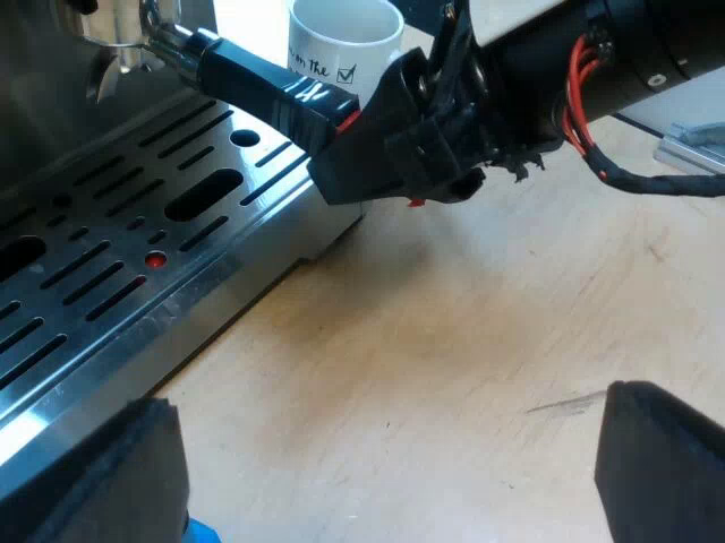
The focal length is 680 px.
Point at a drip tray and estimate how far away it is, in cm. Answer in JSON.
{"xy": [137, 251], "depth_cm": 36.2}
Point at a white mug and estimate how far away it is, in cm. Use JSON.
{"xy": [338, 55], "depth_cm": 46.5}
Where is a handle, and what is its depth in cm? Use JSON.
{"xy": [306, 108], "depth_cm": 28.8}
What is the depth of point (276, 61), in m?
0.61
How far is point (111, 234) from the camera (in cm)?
36.7
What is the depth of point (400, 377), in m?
0.40
